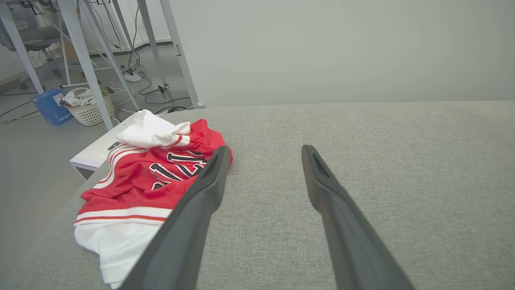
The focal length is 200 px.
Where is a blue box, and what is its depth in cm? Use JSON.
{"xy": [54, 112], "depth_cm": 121.8}
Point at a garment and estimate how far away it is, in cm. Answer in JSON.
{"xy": [133, 198], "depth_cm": 25.0}
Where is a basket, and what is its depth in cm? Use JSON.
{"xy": [86, 113], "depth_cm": 114.9}
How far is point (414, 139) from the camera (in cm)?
31.2
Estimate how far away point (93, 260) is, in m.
0.22
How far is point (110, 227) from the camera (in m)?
0.22
